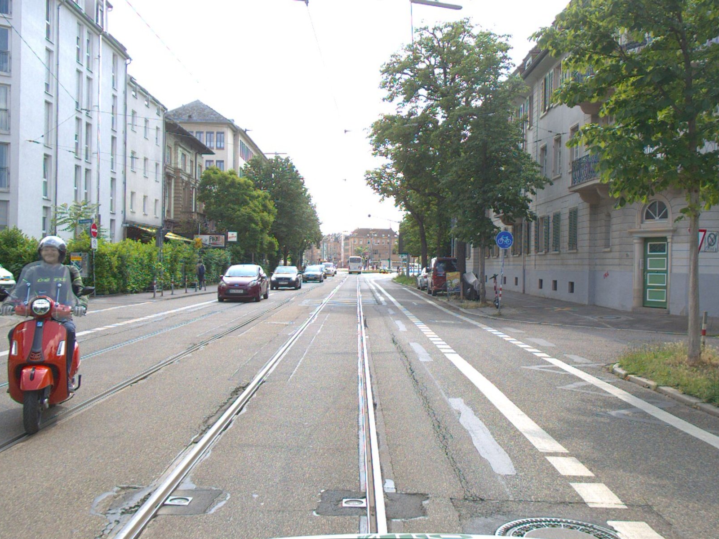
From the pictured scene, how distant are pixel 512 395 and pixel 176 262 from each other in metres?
37.1

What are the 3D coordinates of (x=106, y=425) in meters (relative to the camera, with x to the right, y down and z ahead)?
(-2.34, 1.38, 6.77)

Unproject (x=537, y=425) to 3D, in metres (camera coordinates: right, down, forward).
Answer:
(1.72, 1.44, 6.99)

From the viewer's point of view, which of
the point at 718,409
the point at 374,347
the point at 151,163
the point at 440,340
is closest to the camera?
the point at 718,409

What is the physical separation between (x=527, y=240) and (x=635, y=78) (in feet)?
93.7

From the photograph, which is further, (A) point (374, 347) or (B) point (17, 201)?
(B) point (17, 201)

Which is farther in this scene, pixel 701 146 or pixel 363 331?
pixel 363 331

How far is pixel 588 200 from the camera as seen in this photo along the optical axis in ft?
91.6

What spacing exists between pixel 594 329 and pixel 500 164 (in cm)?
1037

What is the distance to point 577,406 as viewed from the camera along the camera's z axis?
8150 mm

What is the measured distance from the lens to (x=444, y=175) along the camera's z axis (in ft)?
108

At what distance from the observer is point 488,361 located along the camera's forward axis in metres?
11.8

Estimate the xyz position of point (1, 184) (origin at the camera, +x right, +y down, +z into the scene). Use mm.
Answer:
(-17473, -3963, 35802)

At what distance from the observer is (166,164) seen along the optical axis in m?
63.9

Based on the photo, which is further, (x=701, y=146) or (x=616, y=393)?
(x=701, y=146)

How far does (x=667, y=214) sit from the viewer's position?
78.1ft

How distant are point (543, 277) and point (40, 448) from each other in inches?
1239

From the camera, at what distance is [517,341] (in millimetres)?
15295

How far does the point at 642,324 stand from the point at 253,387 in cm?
1539

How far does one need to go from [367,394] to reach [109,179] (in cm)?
4442

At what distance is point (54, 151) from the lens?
131 ft

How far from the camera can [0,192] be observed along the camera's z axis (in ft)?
117

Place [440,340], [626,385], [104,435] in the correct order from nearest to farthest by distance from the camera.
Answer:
1. [104,435]
2. [626,385]
3. [440,340]
